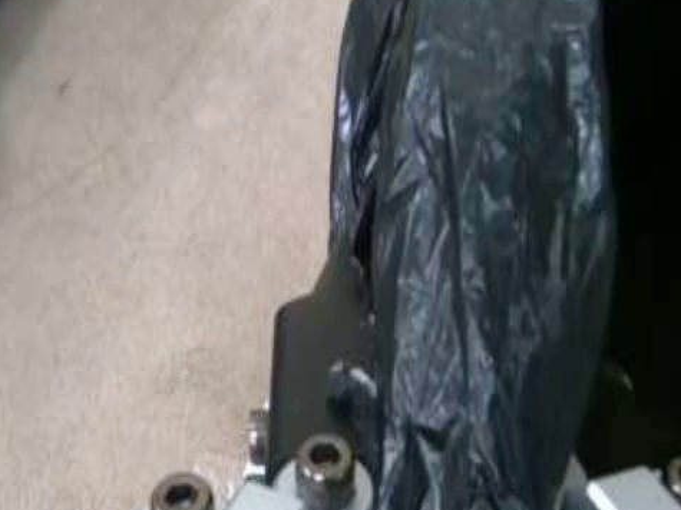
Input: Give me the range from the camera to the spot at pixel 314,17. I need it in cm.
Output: 63.1 centimeters
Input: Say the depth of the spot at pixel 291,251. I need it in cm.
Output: 50.9 centimeters
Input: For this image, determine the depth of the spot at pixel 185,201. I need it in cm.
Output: 54.9 centimeters
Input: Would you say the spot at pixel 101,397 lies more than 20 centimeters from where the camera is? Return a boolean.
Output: true
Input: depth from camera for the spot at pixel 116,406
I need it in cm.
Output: 46.7 centimeters
